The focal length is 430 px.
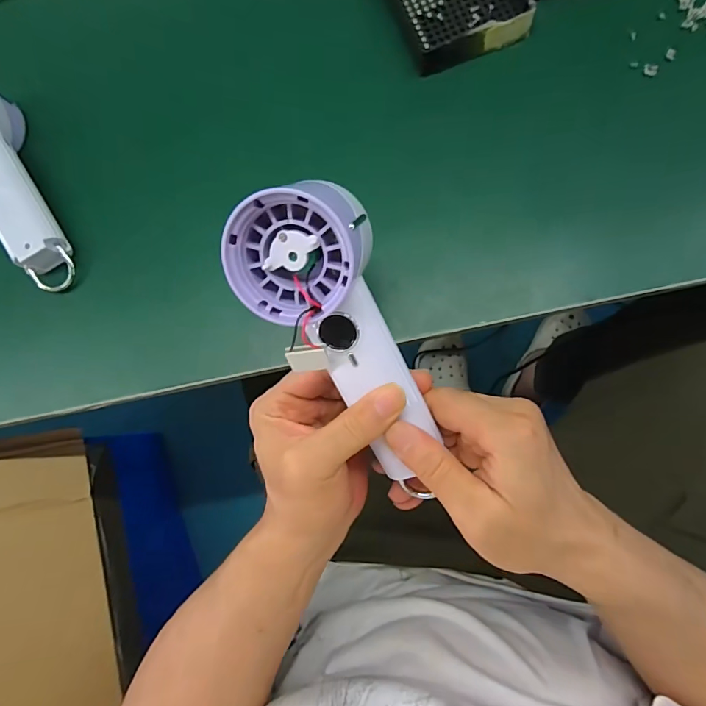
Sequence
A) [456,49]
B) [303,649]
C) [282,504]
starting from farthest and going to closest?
[303,649], [456,49], [282,504]

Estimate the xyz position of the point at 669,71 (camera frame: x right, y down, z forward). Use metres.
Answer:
(0.236, -0.210, 0.321)

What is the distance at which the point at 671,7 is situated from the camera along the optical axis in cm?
32.7

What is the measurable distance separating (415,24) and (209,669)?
48.9 centimetres

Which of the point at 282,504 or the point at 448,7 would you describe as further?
the point at 448,7

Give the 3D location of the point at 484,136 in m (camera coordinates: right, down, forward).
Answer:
(0.108, -0.178, 0.354)

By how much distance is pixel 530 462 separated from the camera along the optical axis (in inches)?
8.51

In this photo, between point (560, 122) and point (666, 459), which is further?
point (666, 459)

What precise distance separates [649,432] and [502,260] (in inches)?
10.20

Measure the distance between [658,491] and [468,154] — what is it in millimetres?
362

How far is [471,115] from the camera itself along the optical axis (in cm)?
35.8

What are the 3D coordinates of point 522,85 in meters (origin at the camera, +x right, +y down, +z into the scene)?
(0.137, -0.215, 0.347)

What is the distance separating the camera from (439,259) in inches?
13.04

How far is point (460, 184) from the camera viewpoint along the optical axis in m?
0.349

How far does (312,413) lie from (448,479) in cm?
9.5

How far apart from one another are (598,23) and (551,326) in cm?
75.0

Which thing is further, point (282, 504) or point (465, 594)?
point (465, 594)

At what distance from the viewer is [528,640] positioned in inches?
12.00

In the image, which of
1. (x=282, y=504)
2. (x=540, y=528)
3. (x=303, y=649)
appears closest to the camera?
(x=540, y=528)

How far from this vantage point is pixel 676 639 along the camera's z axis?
0.226 metres

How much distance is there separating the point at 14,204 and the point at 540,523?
1.417ft

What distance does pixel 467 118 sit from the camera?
0.359m

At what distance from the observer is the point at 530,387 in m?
0.912
